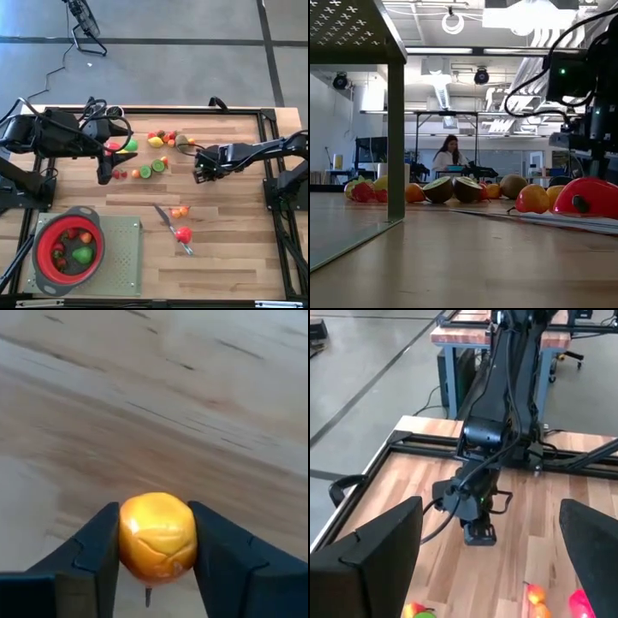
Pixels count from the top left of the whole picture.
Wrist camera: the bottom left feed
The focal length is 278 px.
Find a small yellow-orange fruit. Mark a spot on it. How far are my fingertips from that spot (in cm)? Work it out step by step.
Where the fingertips would meet: at (157, 511), depth ≈ 10.9 cm
Small yellow-orange fruit: at (158, 537), depth ≈ 8.6 cm
Ahead = object depth − fingertip depth = 8.6 − 10.9 = -2.3 cm
Right of the fingertips ≈ -0.2 cm
Down from the fingertips ≈ 0.4 cm
Distance = √(ahead² + right² + down²) = √((-2.3)² + (-0.2)² + 0.4²) = 2.3 cm
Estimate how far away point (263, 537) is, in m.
0.115
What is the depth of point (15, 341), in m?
0.109
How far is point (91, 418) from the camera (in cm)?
11.1
